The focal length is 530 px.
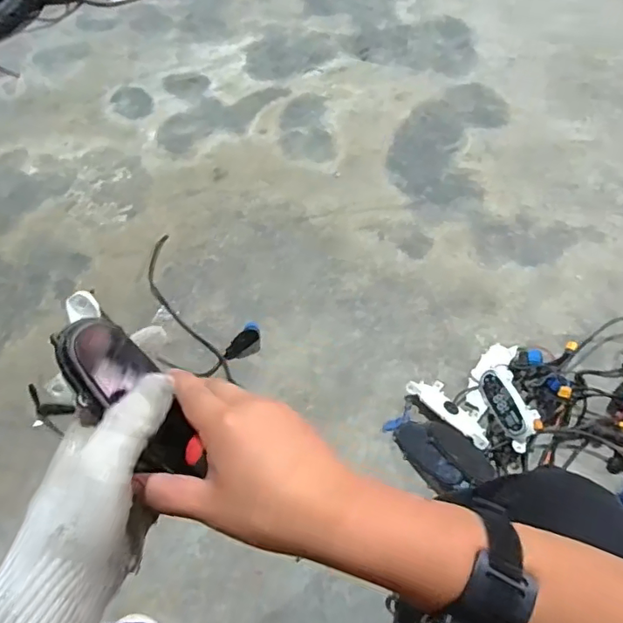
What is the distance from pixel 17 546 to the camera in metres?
0.294

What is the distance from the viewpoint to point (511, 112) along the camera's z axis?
4.103ft

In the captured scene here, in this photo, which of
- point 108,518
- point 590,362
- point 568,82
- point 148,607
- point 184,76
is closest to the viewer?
point 108,518

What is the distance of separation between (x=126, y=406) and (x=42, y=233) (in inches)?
35.27

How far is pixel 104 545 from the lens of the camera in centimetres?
29.9

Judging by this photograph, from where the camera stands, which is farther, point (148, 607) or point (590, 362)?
point (590, 362)

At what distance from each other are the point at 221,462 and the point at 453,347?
71.6 cm

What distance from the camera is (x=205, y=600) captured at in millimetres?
777

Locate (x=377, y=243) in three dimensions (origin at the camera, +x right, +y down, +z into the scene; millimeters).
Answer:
(131, -136, 1054)

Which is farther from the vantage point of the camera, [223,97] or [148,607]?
[223,97]

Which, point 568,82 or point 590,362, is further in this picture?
point 568,82

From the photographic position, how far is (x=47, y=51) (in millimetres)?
1266

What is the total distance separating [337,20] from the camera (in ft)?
4.376

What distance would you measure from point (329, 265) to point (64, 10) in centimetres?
98.2

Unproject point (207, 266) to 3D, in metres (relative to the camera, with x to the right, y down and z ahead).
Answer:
(-0.201, -0.086, 1.021)

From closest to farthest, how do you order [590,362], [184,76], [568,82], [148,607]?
[148,607] < [590,362] < [184,76] < [568,82]

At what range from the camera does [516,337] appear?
0.986 meters

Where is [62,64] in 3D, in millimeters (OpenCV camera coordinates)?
(-591, -586, 1258)

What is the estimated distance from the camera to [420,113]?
4.012 feet

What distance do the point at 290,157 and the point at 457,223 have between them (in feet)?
1.251

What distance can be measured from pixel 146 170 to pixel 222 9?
21.19 inches

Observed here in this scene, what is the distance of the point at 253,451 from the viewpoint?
0.306 metres

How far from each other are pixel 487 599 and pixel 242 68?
1.261 meters
